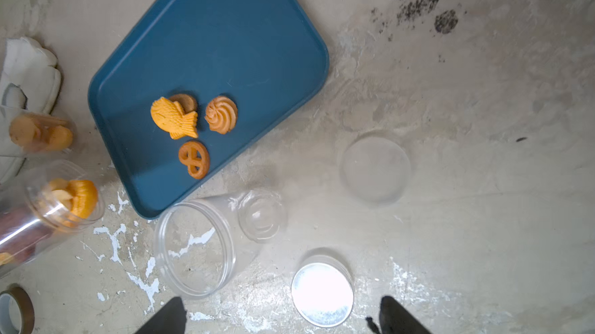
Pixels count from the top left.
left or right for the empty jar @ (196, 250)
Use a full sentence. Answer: To grasp the empty jar @ (196, 250), the jaws have to slide left.
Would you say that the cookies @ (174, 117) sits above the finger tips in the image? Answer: Yes.
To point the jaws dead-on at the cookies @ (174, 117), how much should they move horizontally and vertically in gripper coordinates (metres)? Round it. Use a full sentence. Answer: The sideways and vertical offset from the gripper's axis to the cookies @ (174, 117) is 0.13 m left and 0.03 m up.
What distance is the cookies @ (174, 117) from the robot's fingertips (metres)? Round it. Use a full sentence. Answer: The straight-line distance between the gripper tips and the cookies @ (174, 117) is 0.24 m.
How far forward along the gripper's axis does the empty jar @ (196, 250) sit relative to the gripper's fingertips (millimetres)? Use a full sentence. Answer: In the pointing direction, the distance still to close between the jaws and the empty jar @ (196, 250) is 55 mm.
